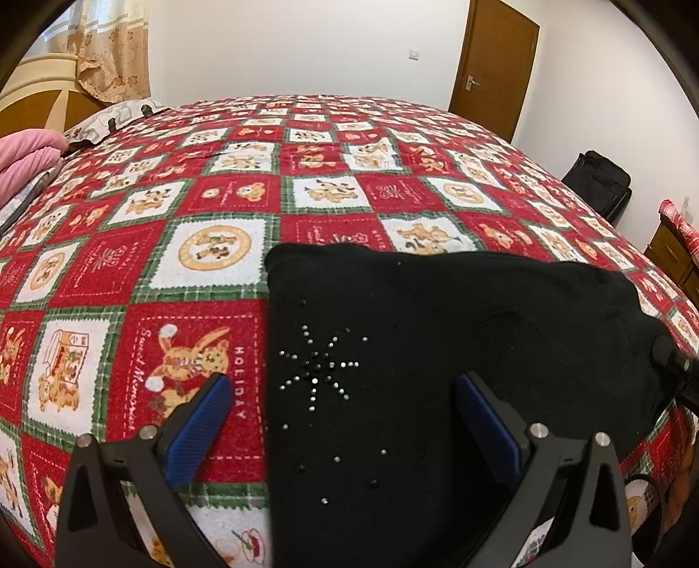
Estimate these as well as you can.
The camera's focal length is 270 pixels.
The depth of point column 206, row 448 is 8 cm.
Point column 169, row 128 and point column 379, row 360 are 75 cm apart.
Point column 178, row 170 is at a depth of 27 cm.
